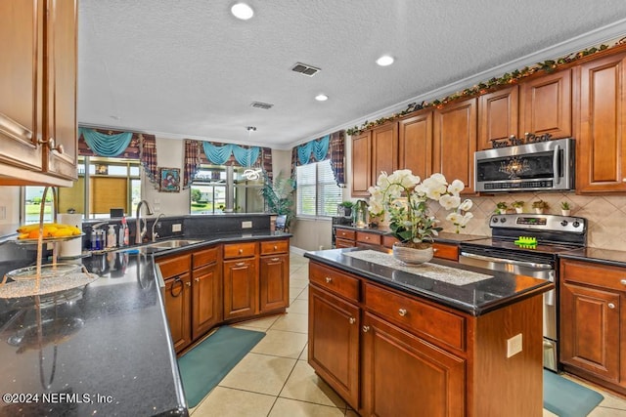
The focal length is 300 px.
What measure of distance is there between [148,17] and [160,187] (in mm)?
4257

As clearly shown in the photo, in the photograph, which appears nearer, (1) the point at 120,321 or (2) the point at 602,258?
(1) the point at 120,321

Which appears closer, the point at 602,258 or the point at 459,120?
the point at 602,258

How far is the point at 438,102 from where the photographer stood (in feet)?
11.5

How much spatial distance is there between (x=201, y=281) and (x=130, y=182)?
4221mm

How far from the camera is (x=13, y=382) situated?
2.00 ft

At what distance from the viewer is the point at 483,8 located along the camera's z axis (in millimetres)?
2172

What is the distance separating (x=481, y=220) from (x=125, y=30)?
12.7 ft

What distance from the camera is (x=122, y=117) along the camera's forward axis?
492 centimetres

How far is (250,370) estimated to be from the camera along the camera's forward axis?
2.36 meters

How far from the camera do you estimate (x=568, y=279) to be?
2.22 m

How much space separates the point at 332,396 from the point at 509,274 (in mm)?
1362

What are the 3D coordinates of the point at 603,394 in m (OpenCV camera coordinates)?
(2.00, 1.28, 2.08)

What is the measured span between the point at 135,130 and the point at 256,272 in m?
4.34

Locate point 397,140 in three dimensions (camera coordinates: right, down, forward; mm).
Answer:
(1137, -920, 4047)

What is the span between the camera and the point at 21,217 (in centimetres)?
429

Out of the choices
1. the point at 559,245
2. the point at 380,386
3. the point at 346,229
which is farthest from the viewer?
the point at 346,229

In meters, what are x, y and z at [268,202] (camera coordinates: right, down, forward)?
(-1.03, -0.14, 6.94)

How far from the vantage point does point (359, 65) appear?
3.08 m

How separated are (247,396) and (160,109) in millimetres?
4175

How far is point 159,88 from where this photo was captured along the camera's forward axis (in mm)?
3701

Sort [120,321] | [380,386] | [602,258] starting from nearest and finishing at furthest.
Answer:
[120,321] < [380,386] < [602,258]

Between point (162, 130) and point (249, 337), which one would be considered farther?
point (162, 130)
